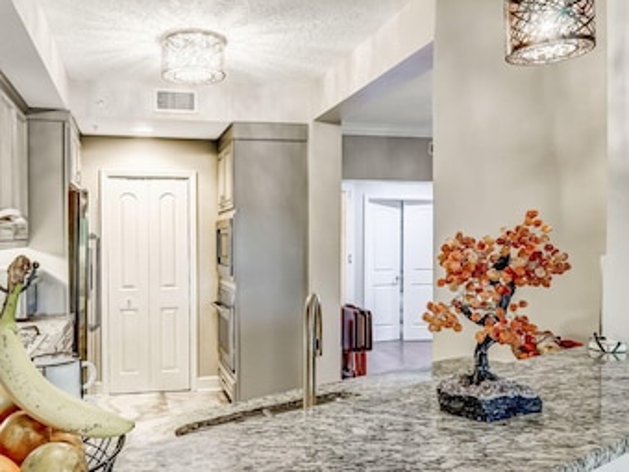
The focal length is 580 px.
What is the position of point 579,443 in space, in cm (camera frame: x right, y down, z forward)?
(48, 38, 111)

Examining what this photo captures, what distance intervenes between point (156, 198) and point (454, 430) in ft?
14.7

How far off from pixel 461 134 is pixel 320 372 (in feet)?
7.97

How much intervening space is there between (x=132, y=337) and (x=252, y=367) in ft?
4.24

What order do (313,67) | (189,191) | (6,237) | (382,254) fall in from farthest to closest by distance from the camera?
(382,254), (189,191), (313,67), (6,237)

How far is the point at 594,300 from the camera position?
2.35 metres

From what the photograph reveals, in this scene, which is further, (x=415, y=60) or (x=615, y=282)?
(x=415, y=60)

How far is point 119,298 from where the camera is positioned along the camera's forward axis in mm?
5110

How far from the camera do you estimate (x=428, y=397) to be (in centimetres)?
142

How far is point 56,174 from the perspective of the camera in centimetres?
388

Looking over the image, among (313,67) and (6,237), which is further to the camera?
(313,67)

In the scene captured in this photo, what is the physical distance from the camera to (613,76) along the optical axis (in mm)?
2044

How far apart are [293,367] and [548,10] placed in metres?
3.54

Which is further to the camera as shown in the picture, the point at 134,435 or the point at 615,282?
the point at 615,282

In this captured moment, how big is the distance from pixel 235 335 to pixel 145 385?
1259mm

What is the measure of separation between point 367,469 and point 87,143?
15.7 ft

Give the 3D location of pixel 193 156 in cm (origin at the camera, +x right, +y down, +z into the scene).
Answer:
(-116, -75, 536)

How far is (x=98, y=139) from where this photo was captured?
5.07 meters

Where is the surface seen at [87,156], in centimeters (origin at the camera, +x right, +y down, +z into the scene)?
(-208, -73, 507)

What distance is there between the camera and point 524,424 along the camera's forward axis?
48.2 inches

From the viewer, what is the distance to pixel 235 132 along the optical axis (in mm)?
4560

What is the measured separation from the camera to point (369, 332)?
16.4 feet

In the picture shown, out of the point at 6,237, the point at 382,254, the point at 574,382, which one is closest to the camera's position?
the point at 574,382
